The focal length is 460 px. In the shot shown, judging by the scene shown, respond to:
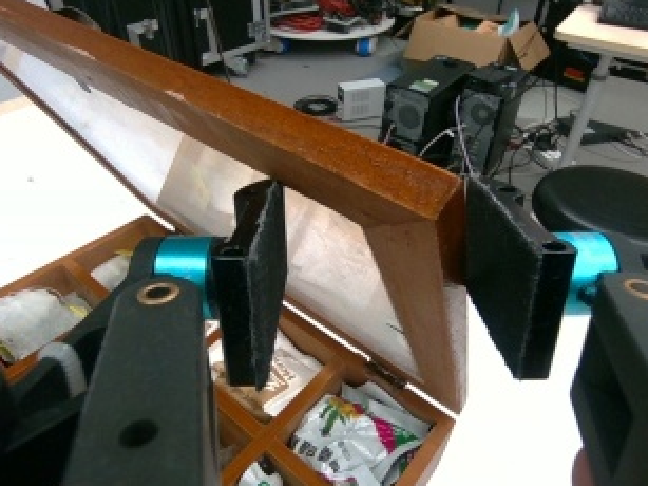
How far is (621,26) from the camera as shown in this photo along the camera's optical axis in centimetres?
107.3

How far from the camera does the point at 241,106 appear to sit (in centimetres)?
12.2

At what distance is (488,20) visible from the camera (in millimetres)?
2316

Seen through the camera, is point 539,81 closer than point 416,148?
No

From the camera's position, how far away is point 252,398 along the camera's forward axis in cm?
23.5

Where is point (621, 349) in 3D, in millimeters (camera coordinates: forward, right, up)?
(64, 42, -15)

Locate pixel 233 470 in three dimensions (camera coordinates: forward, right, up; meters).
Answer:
(0.204, -0.040, -0.100)

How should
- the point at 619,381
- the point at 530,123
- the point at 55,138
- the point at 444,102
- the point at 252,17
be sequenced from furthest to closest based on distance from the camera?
1. the point at 252,17
2. the point at 530,123
3. the point at 444,102
4. the point at 55,138
5. the point at 619,381

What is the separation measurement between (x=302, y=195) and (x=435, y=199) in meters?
0.04

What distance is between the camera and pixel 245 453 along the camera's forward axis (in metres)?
0.21

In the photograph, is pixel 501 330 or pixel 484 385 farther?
pixel 484 385

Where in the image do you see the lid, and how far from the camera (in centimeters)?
(205, 104), 12.3 centimeters

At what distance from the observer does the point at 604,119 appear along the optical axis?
1.47 m

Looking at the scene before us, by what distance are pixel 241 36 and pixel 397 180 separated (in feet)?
8.40

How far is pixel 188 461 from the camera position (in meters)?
0.05

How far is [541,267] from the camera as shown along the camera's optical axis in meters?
0.08

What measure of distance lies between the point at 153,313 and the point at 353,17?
296.7 centimetres

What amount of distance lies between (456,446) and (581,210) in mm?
714
